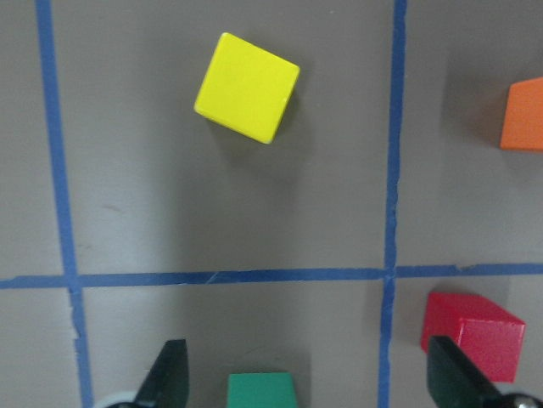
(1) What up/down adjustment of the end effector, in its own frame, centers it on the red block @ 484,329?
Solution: 46 mm down.
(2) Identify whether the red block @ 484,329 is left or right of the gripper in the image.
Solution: Right.
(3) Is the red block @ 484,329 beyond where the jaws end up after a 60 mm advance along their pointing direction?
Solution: Yes.
